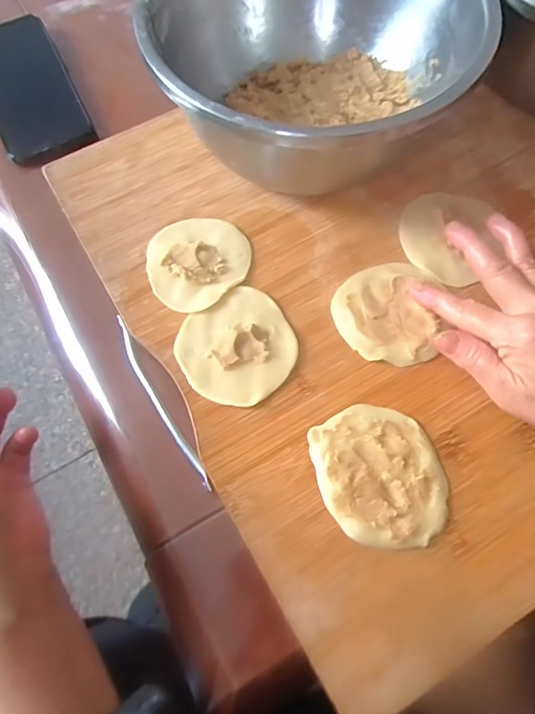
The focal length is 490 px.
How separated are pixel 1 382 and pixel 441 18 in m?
0.790

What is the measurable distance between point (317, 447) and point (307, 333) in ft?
0.263

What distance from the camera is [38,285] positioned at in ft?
1.292

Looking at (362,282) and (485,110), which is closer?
(362,282)

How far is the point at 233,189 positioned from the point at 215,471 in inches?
8.70

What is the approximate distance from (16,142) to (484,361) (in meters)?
0.416

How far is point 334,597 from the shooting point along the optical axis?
28.1cm

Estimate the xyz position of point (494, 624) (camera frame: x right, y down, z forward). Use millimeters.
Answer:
(127, 149, 275)

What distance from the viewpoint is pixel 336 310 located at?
0.346m

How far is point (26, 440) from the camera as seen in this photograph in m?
0.318

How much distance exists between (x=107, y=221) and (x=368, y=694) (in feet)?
1.162

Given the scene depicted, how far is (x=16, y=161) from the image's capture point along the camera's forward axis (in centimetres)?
42.1

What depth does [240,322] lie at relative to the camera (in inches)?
13.43

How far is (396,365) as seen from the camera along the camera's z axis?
331 mm

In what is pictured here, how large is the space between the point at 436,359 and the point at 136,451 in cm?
21.6

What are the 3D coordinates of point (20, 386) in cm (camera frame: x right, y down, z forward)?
(-41.8, 4.9, 83.5)

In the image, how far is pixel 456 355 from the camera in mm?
317

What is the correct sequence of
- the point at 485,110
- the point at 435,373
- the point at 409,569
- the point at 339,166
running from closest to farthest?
1. the point at 409,569
2. the point at 435,373
3. the point at 339,166
4. the point at 485,110

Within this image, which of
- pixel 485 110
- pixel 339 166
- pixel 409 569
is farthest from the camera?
pixel 485 110

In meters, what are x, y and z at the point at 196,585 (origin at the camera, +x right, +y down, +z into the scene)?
(-0.044, 0.141, 0.304)

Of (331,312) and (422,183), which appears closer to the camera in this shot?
(331,312)

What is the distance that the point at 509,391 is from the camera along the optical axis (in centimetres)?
29.8

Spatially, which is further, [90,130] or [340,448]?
[90,130]
